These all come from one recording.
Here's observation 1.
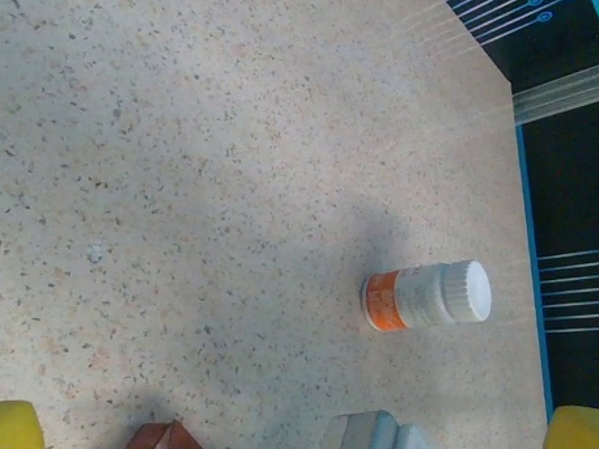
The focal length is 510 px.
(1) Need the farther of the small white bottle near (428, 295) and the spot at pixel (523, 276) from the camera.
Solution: the spot at pixel (523, 276)
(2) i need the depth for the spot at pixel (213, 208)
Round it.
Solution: 11 inches
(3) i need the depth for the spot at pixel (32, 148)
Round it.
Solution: 8 inches
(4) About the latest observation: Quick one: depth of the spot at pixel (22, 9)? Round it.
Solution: 9 inches
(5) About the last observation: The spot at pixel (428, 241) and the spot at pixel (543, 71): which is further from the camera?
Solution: the spot at pixel (543, 71)
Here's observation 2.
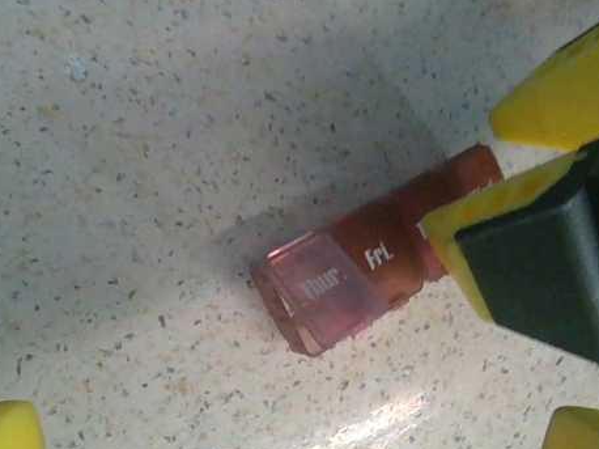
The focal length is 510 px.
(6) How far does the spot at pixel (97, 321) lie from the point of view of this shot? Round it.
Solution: 7 inches
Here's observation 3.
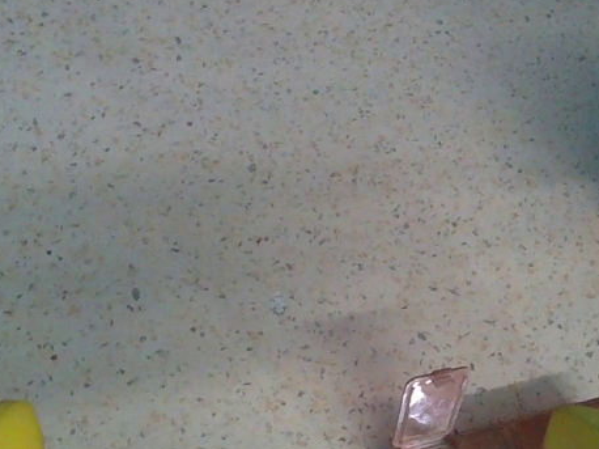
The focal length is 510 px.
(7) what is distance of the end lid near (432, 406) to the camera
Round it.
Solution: 8 inches
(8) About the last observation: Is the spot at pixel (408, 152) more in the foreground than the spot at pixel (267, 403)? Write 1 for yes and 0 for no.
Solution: 0
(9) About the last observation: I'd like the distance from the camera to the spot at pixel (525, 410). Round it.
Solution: 10 inches
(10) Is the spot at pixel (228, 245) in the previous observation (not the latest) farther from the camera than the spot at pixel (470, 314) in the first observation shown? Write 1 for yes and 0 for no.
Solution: 0
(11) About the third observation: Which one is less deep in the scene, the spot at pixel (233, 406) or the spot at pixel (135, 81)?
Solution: the spot at pixel (233, 406)
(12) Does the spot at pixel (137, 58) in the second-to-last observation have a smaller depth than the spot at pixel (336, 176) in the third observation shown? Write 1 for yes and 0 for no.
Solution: 1
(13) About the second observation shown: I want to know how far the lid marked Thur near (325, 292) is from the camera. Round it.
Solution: 7 inches
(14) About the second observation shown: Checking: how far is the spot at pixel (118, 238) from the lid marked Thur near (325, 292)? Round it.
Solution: 3 inches
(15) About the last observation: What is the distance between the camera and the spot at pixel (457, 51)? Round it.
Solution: 13 inches
